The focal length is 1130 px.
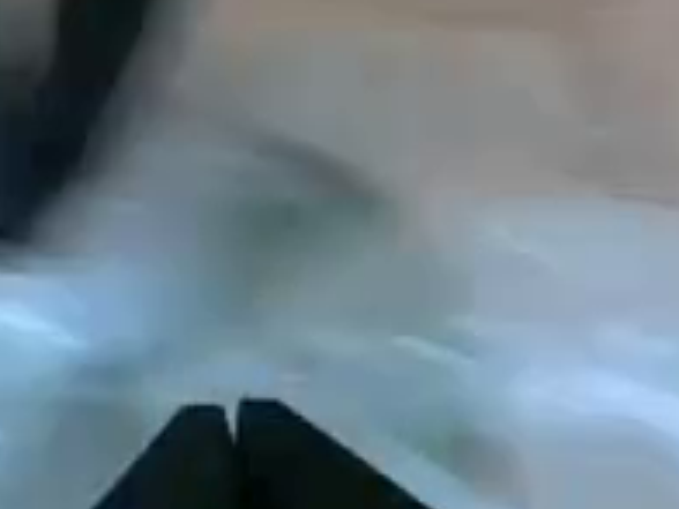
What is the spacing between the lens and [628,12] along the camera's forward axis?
23.3cm

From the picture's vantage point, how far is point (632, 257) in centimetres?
23.2

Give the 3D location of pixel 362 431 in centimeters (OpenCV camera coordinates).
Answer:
(0.4, 3.5, 22.9)

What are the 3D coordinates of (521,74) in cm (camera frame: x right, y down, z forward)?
(3.4, -3.5, 23.2)

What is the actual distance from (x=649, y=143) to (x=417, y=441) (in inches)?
2.90

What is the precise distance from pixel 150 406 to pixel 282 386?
0.027 meters

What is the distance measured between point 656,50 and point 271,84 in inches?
2.94

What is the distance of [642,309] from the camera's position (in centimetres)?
23.2

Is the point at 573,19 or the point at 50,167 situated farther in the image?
the point at 573,19

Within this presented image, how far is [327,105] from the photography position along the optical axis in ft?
0.753

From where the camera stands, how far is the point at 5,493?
8.80 inches

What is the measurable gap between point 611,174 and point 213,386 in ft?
0.291

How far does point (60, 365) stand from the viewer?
0.738 feet

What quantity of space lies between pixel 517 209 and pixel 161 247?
0.071 m

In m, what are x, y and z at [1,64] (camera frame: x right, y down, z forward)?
(-0.027, -0.015, 0.087)

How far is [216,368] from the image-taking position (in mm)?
228

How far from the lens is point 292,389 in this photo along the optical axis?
22.8 centimetres

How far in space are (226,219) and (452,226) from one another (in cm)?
4.5

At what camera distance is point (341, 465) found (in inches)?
3.48
